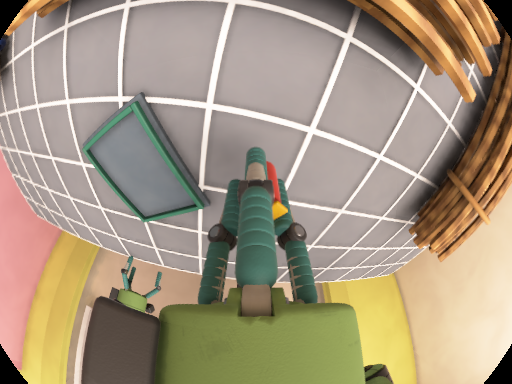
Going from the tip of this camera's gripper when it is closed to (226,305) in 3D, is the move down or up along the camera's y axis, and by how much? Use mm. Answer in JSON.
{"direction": "down", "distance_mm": 34}

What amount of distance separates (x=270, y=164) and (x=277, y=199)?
35 mm

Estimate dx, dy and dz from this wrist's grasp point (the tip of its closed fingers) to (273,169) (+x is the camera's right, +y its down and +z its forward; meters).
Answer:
(0.012, -0.011, -0.003)

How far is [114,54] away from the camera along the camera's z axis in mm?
98

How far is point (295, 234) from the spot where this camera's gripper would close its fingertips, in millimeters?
48

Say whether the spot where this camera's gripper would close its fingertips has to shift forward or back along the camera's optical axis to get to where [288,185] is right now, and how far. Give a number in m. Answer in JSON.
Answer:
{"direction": "forward", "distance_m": 0.078}

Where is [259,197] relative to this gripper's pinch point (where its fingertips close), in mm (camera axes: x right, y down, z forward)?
(1, 7, -60)

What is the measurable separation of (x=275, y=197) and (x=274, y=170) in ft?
0.103

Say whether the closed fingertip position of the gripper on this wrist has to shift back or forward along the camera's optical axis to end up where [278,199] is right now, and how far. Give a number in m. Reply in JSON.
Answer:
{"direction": "back", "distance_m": 0.025}

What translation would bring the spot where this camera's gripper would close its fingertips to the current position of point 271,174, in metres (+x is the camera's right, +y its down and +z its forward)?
(0.010, -0.007, -0.011)

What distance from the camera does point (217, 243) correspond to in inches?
4.10

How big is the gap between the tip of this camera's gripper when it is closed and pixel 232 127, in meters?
0.069

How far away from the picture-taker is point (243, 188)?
8.1cm

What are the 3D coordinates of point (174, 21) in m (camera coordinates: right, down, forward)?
(-0.068, -0.143, 0.090)

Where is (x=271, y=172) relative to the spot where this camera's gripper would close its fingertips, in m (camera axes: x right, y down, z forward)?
(0.010, -0.008, -0.009)

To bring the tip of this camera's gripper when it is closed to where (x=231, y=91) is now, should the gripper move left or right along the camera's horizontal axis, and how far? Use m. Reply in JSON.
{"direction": "left", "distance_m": 0.022}

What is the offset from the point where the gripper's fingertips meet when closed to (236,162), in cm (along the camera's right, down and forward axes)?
(-2.2, -2.7, 6.0)

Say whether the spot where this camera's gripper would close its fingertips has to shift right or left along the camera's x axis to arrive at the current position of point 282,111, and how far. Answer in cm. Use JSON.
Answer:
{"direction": "right", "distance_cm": 2.4}

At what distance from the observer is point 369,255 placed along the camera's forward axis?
371 mm
